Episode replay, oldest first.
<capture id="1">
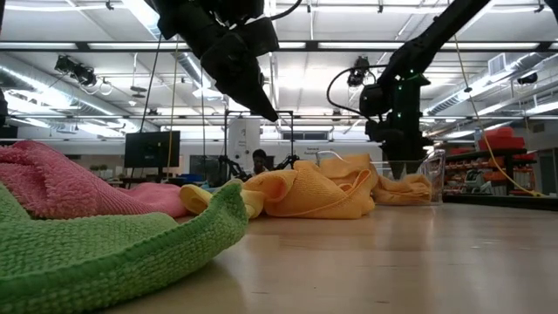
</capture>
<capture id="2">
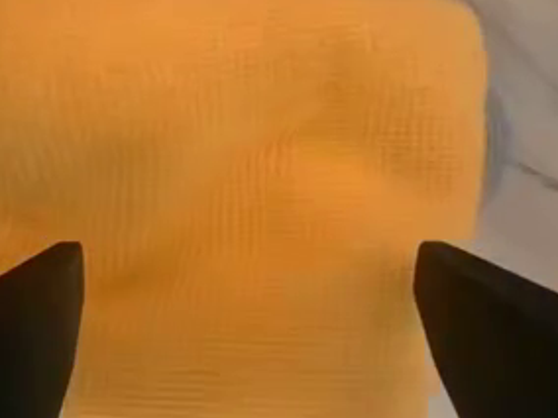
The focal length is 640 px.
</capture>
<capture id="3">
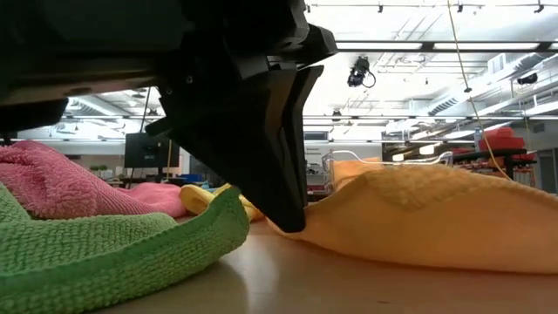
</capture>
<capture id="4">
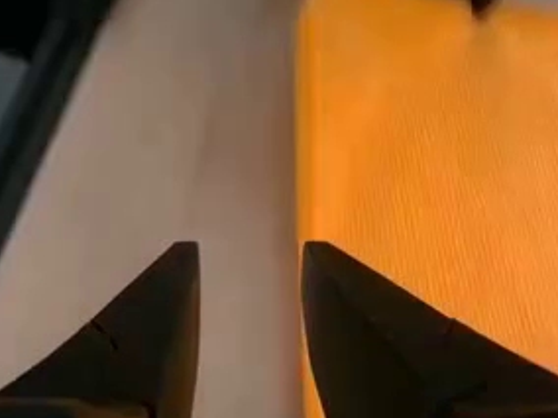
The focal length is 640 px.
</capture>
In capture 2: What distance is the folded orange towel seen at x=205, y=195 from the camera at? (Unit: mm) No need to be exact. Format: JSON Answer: {"estimate_mm": 126}
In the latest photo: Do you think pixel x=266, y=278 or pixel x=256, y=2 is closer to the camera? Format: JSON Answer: {"estimate": "pixel x=266, y=278"}
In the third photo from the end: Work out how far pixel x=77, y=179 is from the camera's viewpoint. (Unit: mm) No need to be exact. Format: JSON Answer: {"estimate_mm": 118}
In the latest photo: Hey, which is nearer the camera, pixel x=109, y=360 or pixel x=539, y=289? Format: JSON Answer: {"estimate": "pixel x=109, y=360"}
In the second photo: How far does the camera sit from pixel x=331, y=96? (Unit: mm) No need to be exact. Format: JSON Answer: {"estimate_mm": 124}
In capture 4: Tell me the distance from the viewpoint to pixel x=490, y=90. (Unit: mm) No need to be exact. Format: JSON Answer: {"estimate_mm": 266}
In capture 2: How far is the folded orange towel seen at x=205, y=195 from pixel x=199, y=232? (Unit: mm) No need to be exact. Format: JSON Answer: {"estimate_mm": 8}
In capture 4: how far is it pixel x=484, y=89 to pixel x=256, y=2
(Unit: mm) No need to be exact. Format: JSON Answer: {"estimate_mm": 99}
